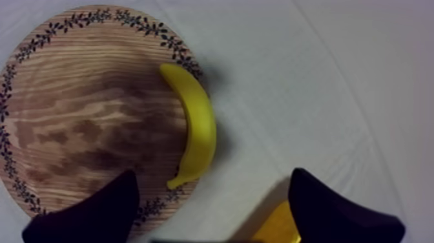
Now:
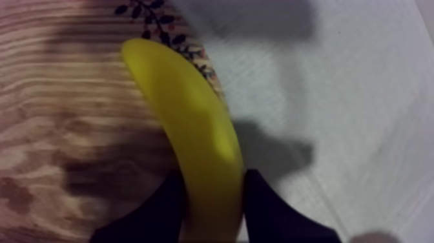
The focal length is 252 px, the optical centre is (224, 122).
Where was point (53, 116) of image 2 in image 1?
[124, 87]
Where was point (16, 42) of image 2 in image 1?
[106, 51]
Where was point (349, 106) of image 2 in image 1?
[270, 94]
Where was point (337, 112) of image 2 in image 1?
[262, 96]
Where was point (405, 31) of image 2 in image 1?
[307, 56]
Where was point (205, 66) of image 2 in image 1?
[198, 70]
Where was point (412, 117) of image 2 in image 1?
[316, 104]
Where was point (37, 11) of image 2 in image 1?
[120, 38]
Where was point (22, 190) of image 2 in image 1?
[96, 127]
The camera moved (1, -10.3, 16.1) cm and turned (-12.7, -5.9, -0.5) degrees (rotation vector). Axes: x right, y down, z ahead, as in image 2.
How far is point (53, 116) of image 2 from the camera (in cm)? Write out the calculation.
In image 1: (124, 87)
Lens distortion: too large to triangulate
Estimated depth ≈ 12.4 cm
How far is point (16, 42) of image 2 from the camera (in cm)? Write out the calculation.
In image 1: (106, 51)
Lens distortion: too large to triangulate
Estimated depth ≈ 11.1 cm
